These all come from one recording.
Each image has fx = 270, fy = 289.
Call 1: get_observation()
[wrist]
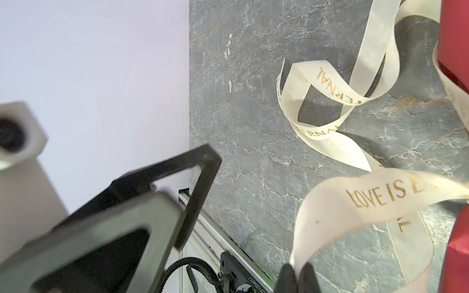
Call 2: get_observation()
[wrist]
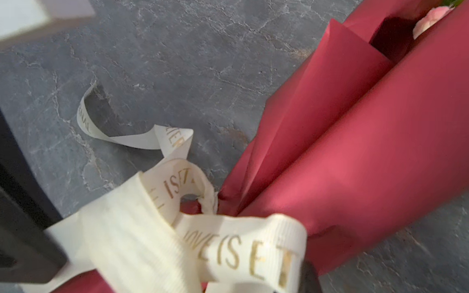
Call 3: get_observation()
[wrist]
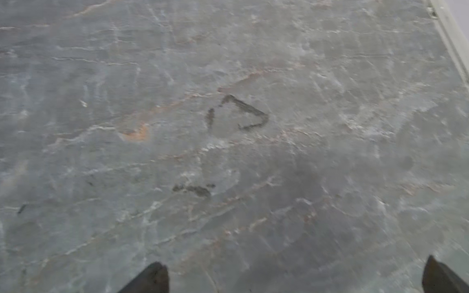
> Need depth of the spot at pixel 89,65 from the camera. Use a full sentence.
In camera coordinates, the spot at pixel 89,65 has a depth of 10 inches.
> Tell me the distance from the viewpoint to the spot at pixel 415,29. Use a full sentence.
The distance between the lens and the spot at pixel 415,29 is 10 inches.
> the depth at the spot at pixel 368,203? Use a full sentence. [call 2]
The z-distance from the camera to the spot at pixel 368,203 is 5 inches.
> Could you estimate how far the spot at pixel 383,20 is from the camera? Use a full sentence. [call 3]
The spot at pixel 383,20 sits 11 inches from the camera.
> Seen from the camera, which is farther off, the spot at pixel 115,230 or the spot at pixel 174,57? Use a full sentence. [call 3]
Of the two, the spot at pixel 115,230 and the spot at pixel 174,57, the farther is the spot at pixel 174,57.
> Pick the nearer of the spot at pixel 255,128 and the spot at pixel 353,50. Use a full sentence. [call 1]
Of the spot at pixel 255,128 and the spot at pixel 353,50, the camera is closer to the spot at pixel 353,50.
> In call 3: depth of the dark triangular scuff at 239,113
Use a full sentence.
Measured from the camera, the dark triangular scuff at 239,113 is 9 inches away.
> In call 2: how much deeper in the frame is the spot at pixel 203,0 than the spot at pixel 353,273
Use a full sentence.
Seen from the camera, the spot at pixel 203,0 lies further off than the spot at pixel 353,273 by about 7 inches.
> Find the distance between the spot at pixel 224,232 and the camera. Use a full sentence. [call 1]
The scene depth at the spot at pixel 224,232 is 20 inches.
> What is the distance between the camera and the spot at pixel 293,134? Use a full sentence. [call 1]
From the look of it, the spot at pixel 293,134 is 12 inches from the camera.
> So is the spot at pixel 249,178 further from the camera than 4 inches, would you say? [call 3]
yes
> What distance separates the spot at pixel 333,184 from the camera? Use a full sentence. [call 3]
The depth of the spot at pixel 333,184 is 8 inches.
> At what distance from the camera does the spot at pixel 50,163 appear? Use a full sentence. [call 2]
Looking through the camera, the spot at pixel 50,163 is about 12 inches away.
